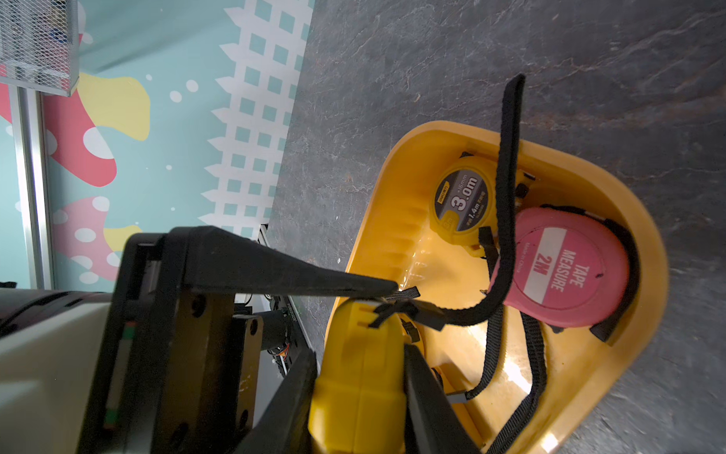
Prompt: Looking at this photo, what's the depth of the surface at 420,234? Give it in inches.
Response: 9.8 inches

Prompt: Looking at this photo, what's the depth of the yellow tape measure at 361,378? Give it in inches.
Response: 3.1 inches

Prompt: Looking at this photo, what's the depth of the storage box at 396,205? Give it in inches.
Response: 8.9 inches

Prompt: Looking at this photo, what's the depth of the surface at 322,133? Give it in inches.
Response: 17.7 inches

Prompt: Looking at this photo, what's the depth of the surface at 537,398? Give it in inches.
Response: 6.6 inches

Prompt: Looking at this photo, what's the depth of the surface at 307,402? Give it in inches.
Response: 3.1 inches

